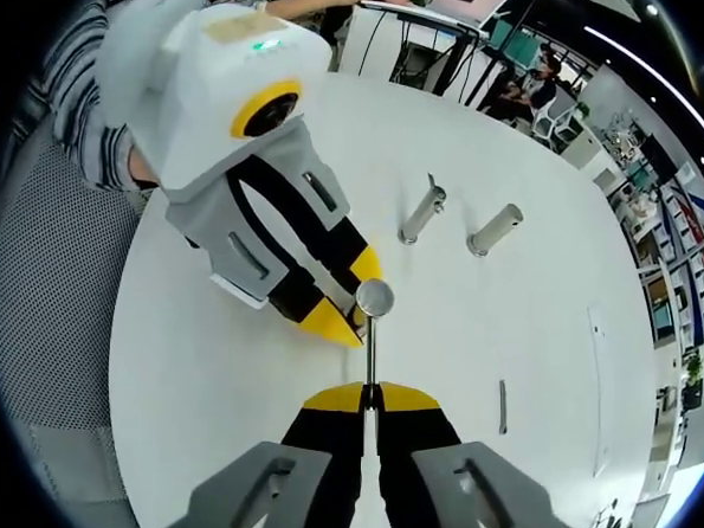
point-to-point distance the loose cotter pin at 504,405–point 285,270	22 cm
distance camera to the loose cotter pin at 504,405	17 cm
point 285,270 depth	12 cm
point 213,245 → point 541,238 length	38 cm
camera range to point 290,154	12 cm
